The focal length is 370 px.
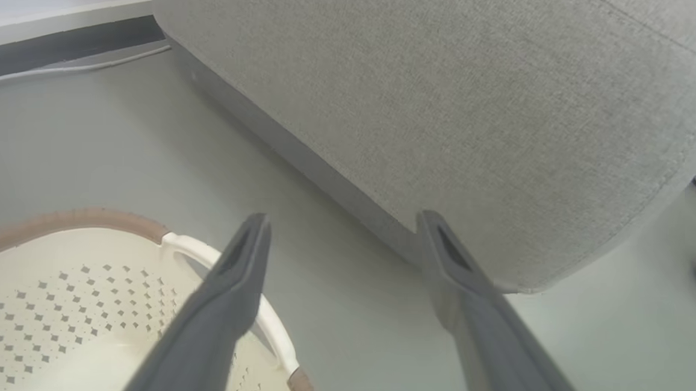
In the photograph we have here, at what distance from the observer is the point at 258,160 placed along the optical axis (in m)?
0.470

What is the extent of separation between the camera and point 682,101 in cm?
20.0

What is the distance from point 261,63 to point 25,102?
0.316 metres

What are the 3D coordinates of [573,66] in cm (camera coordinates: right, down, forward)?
(13.2, -7.6, 20.6)

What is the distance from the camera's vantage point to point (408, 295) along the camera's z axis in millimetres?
422

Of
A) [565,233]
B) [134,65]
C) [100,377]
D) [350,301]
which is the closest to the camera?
[565,233]

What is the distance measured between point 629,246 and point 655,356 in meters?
0.183

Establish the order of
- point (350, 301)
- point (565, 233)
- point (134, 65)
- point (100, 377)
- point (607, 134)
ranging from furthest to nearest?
point (134, 65), point (350, 301), point (100, 377), point (565, 233), point (607, 134)

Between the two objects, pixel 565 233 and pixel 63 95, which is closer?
pixel 565 233

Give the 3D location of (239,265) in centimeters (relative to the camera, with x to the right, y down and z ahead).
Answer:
(-2.4, 1.6, 8.3)

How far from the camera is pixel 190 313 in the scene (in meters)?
0.072

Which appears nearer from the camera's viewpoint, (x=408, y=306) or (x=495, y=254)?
(x=495, y=254)

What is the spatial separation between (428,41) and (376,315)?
279mm

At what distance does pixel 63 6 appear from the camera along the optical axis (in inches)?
17.90

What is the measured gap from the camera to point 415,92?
261 millimetres

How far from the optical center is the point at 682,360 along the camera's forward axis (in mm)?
474

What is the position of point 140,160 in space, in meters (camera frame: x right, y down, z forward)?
(-0.241, -0.041, 0.421)

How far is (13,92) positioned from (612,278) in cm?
83.8

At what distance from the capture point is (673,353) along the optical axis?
478 mm

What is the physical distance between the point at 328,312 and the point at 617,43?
0.325 metres

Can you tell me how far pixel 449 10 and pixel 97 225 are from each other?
25.5 centimetres

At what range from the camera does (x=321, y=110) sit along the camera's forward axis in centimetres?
32.5

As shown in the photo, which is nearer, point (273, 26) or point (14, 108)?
point (273, 26)
